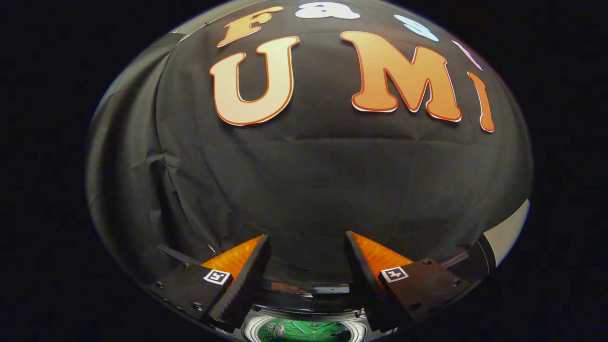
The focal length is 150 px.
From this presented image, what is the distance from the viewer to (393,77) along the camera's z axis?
0.954ft

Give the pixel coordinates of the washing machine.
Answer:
(304,317)

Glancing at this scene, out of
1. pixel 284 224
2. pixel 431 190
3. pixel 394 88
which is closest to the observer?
pixel 394 88

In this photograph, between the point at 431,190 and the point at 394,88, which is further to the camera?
the point at 431,190

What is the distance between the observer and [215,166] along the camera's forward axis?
1.592 ft

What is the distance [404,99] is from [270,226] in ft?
2.186

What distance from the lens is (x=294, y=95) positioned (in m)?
0.361

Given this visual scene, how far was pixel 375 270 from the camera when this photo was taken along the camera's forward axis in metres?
0.075

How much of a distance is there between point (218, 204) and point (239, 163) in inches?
10.06

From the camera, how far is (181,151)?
439mm

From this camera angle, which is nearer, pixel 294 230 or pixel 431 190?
pixel 431 190

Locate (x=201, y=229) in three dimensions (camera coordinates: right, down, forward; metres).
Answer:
(-0.502, 0.302, 0.540)

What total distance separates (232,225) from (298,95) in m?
0.641

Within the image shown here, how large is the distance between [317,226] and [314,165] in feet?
0.829

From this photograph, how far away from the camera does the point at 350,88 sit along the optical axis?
331mm

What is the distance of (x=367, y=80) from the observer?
31.1 centimetres

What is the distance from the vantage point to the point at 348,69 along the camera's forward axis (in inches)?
12.14

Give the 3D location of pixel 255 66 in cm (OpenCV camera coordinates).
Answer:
(-16.4, -37.9, 33.4)
